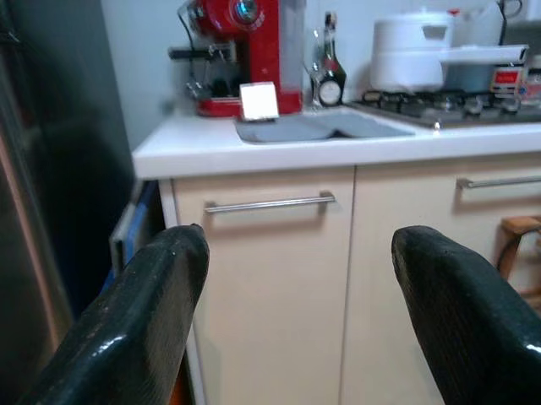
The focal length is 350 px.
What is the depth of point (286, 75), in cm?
83.6
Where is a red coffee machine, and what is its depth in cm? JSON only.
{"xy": [256, 34], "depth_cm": 78.5}
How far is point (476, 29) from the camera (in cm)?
95.1
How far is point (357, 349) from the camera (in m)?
0.74
